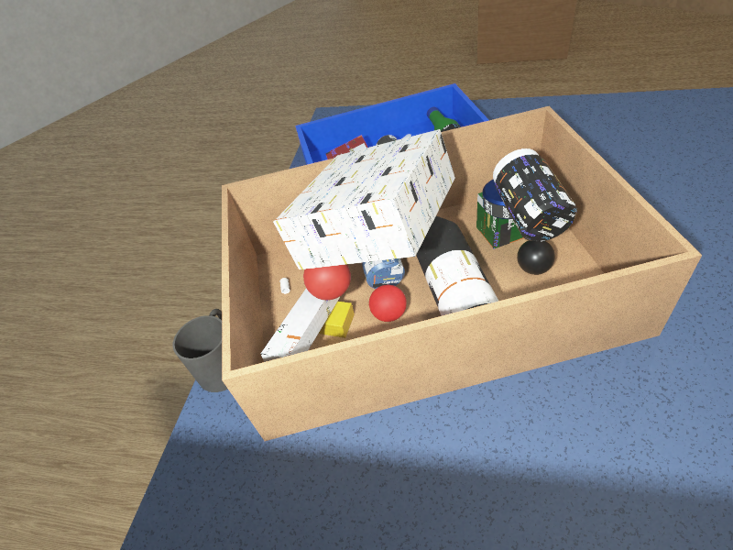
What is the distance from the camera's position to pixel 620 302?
625 mm

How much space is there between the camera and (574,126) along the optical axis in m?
1.102

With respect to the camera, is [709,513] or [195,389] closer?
[709,513]

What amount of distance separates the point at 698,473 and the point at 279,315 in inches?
24.89

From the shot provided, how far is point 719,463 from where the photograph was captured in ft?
1.915

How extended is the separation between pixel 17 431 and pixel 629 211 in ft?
6.548

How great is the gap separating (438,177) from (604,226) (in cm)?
29.0

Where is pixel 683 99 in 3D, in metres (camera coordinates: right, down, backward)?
(0.738, -0.408, -1.113)

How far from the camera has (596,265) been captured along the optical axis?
0.814 metres

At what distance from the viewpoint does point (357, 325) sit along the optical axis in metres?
0.797

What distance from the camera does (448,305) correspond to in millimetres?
710

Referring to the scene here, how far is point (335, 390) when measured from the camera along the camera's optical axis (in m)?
0.630

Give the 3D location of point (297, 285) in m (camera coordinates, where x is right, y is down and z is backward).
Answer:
(-0.127, 0.019, -0.879)

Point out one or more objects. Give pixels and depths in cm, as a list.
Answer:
- box (369, 203): 58.5 cm
- jar (533, 195): 66.3 cm
- mug (199, 345): 76.8 cm

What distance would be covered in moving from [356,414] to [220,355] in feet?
0.714

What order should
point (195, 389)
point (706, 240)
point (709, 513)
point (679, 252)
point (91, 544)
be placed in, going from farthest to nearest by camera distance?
point (91, 544), point (706, 240), point (195, 389), point (679, 252), point (709, 513)

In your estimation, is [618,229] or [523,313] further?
[618,229]

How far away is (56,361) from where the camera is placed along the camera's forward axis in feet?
6.164
